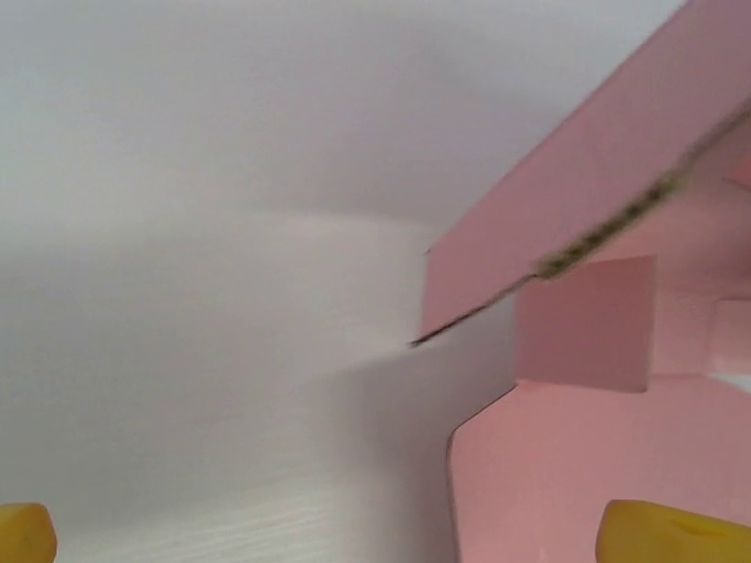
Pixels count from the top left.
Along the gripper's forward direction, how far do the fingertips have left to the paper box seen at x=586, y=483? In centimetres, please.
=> 10.3cm
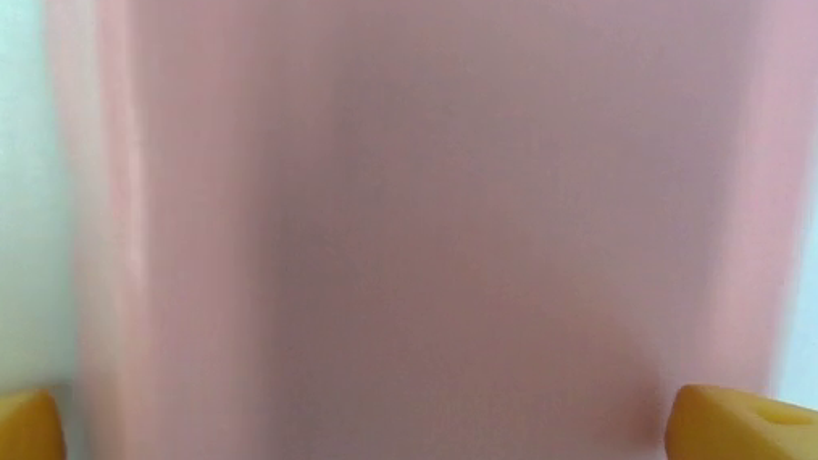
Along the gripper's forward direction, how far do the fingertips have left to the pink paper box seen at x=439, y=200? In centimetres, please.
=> 0.8cm
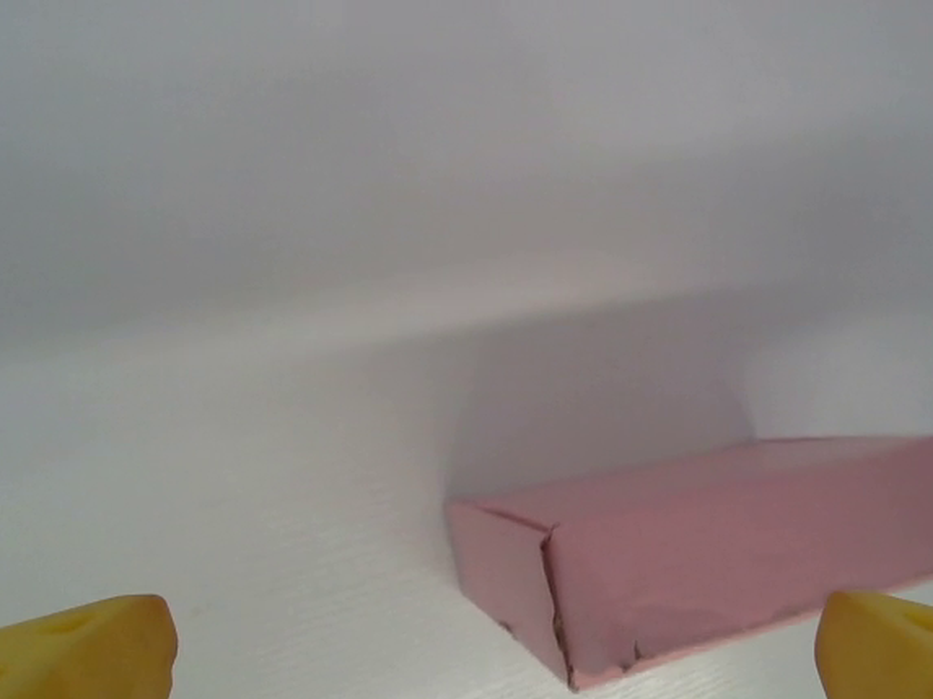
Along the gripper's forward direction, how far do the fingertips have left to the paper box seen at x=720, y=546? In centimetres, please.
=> 6.1cm
